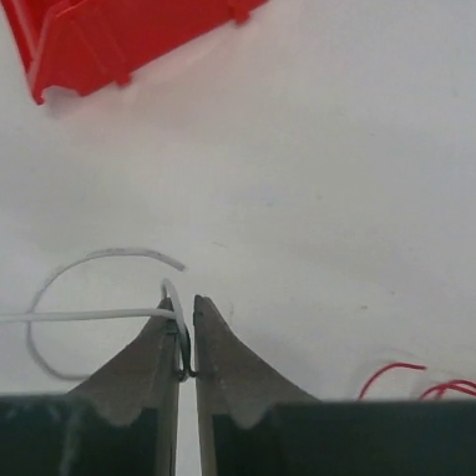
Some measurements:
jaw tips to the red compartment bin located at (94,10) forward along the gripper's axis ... 19.0 centimeters
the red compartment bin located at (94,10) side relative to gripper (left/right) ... left
